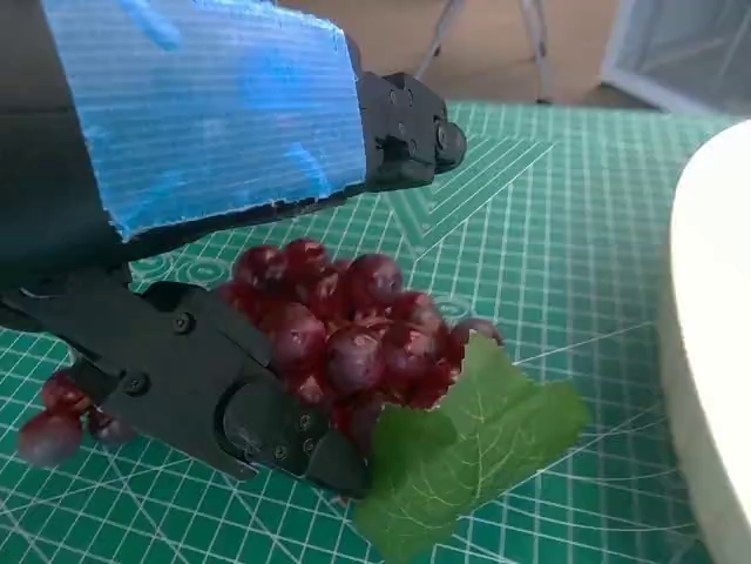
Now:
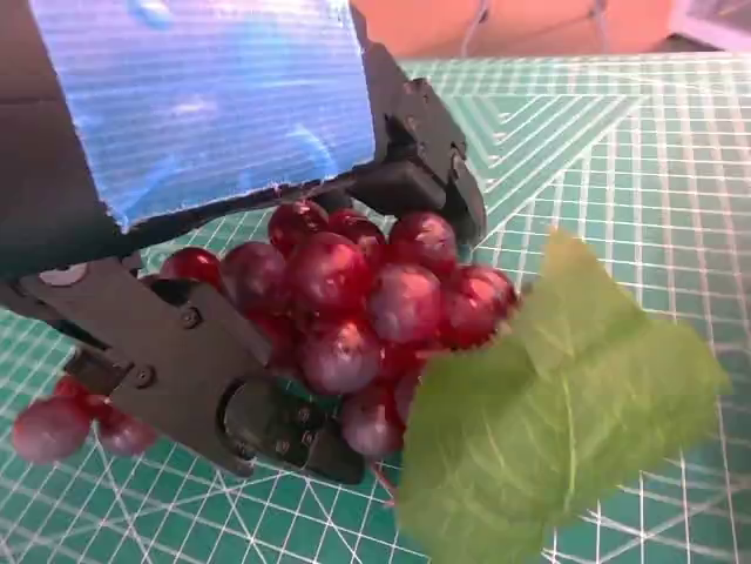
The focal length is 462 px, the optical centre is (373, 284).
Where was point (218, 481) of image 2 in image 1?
hidden
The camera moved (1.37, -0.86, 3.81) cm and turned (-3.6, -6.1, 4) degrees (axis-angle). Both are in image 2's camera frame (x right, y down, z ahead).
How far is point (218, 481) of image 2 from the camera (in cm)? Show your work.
In image 1: hidden, so can't triangulate
Depth ≈ 13.4 cm
